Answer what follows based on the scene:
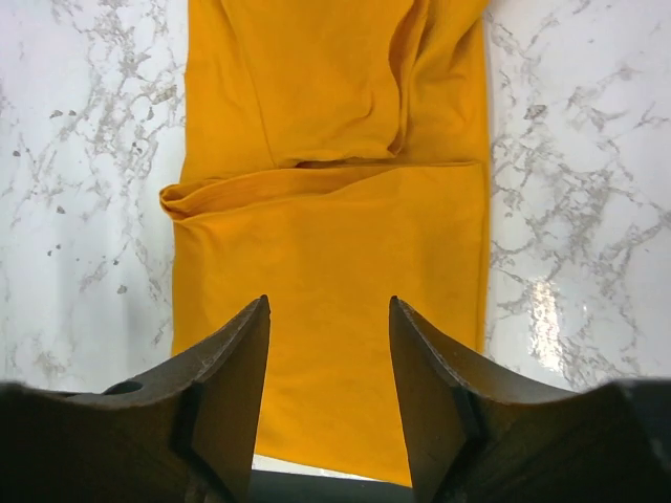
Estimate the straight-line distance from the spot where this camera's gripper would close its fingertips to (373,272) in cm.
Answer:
12.3

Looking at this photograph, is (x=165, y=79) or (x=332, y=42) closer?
(x=332, y=42)

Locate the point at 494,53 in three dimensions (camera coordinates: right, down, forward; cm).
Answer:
(10.1, -12.5, 25.5)

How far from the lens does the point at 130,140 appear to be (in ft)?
1.149

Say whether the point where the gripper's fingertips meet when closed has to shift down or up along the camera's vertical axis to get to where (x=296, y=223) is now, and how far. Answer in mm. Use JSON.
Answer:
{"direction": "up", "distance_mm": 41}

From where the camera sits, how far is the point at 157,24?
1.133 ft

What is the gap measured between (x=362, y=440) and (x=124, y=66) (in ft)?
1.185

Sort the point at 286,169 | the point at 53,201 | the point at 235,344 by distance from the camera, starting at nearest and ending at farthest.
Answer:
1. the point at 235,344
2. the point at 286,169
3. the point at 53,201

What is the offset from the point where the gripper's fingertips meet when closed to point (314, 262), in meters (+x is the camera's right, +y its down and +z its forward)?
(-0.012, -0.014, 0.135)

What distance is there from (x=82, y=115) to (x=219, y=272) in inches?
8.35

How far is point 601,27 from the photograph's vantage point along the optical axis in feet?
0.777

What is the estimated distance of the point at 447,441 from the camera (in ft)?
0.244

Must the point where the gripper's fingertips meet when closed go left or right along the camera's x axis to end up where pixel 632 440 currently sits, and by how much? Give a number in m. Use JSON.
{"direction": "right", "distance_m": 0.027}

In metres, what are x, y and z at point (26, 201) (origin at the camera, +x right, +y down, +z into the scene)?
(-0.295, -0.049, 0.390)

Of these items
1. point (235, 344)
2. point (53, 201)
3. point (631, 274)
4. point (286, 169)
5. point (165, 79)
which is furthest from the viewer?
point (53, 201)

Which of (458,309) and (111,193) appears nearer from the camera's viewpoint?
(458,309)

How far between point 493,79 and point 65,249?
1.243 ft

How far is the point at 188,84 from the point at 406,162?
187mm

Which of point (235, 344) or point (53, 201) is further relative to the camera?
point (53, 201)

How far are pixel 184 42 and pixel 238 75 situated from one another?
0.073 metres

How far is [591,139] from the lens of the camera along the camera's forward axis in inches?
9.30

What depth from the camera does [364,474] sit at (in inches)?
10.22

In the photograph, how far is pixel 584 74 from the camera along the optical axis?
0.783 ft

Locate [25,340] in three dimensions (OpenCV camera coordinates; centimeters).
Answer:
(-29.1, 8.3, 38.3)

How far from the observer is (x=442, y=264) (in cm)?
25.4

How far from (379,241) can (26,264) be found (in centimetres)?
34.4

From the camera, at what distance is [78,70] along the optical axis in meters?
0.374
